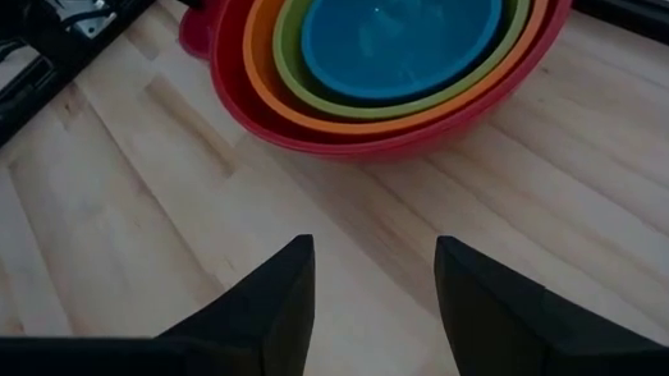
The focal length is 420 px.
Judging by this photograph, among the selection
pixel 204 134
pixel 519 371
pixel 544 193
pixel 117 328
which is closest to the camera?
pixel 519 371

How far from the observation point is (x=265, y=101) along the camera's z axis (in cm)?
30.3

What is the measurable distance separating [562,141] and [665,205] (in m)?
0.078

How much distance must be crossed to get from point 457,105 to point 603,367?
8.41 inches

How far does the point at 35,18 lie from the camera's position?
0.509m

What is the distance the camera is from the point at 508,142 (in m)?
0.330

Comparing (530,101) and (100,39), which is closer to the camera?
(530,101)

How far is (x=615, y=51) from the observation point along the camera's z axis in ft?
1.082

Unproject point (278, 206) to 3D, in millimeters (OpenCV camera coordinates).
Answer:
(-51, 17, 380)

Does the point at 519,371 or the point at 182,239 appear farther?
the point at 182,239

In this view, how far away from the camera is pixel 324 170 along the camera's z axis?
0.379 metres

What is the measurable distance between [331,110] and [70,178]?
376 millimetres

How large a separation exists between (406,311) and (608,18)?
0.959 ft

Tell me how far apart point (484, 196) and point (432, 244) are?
0.179ft

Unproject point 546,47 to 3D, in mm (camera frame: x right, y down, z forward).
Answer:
(123, -81, 237)

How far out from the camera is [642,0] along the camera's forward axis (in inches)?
12.62

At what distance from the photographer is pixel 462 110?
237mm

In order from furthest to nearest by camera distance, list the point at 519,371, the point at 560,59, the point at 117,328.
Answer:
the point at 117,328, the point at 560,59, the point at 519,371

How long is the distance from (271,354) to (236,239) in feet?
1.078

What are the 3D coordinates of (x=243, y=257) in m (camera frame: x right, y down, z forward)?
(-0.081, 0.062, 0.370)

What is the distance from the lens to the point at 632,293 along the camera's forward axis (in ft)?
0.865

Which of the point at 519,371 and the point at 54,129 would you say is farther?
the point at 54,129

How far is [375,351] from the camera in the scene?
0.303m
